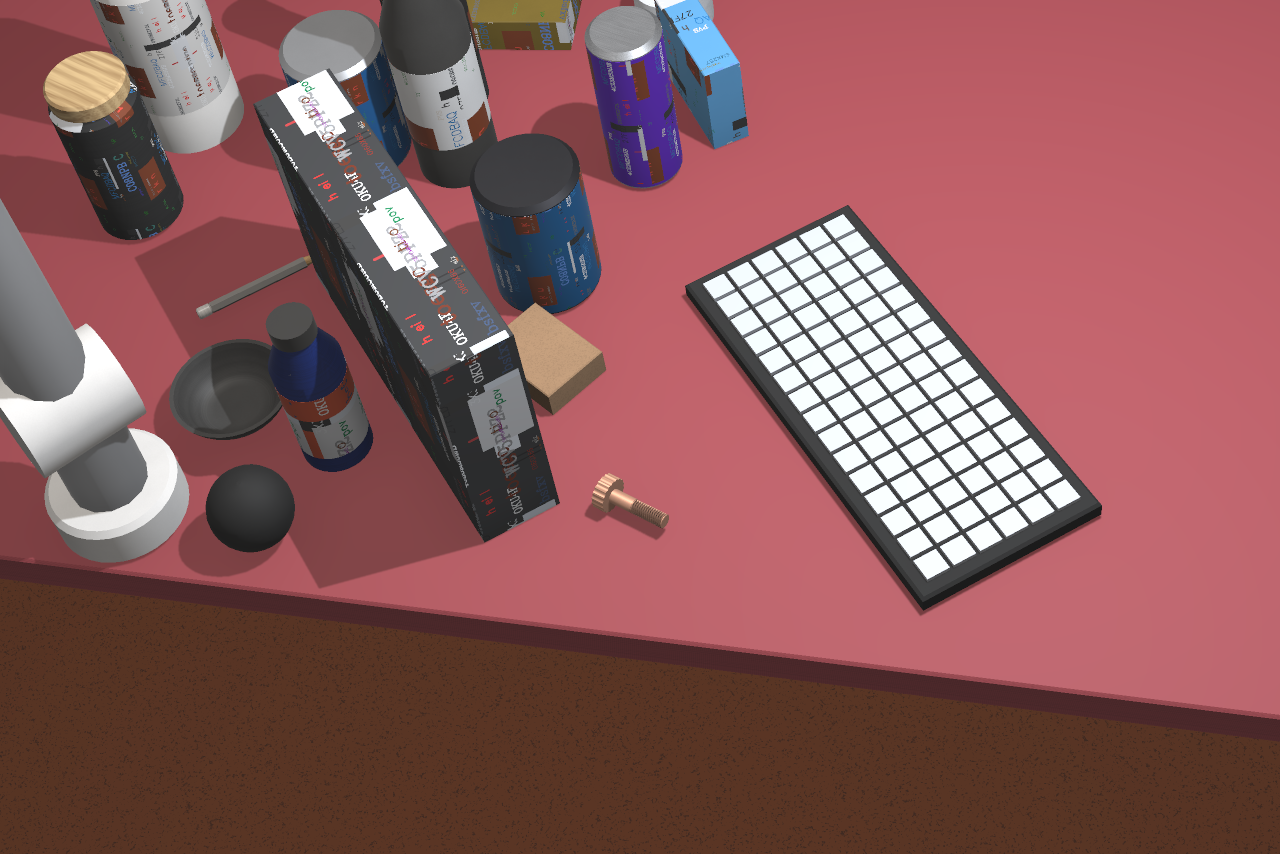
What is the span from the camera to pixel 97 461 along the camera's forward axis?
4.598ft

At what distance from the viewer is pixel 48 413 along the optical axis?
1.35m

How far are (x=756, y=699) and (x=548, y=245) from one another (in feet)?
2.76

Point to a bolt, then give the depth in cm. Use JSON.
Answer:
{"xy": [615, 496], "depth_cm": 142.0}

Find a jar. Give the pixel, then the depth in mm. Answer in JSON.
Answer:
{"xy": [113, 145], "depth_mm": 1547}

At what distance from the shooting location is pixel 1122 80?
160.1 centimetres

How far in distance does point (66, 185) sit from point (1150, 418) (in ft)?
2.68

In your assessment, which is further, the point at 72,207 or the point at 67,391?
the point at 72,207

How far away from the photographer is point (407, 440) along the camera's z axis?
4.885 ft

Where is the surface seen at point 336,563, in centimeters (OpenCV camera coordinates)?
(-19.6, 8.8, 143.7)

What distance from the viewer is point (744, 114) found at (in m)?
1.60

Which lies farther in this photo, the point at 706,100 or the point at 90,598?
the point at 90,598

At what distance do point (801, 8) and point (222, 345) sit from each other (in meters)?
0.51

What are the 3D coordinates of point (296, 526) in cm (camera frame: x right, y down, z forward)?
(-22.5, 6.5, 145.8)

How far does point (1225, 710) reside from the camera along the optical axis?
51.03 inches

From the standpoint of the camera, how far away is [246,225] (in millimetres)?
1625

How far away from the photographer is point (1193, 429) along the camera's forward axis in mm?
1414

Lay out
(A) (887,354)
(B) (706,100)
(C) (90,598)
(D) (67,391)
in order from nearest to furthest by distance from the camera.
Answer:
1. (D) (67,391)
2. (A) (887,354)
3. (B) (706,100)
4. (C) (90,598)

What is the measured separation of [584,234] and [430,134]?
0.515 ft
